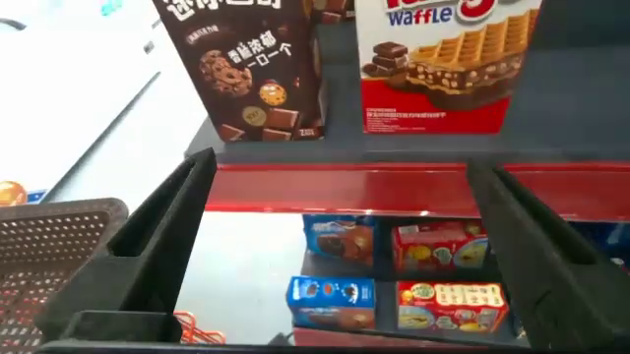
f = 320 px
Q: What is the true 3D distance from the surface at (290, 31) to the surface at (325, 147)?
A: 77 millimetres
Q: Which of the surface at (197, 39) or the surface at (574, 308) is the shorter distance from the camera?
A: The surface at (574, 308)
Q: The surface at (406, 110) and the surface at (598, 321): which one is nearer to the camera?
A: The surface at (598, 321)
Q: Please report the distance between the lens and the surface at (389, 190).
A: 211 millimetres
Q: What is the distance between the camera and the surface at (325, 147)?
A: 219 millimetres
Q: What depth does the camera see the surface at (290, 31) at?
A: 169 millimetres
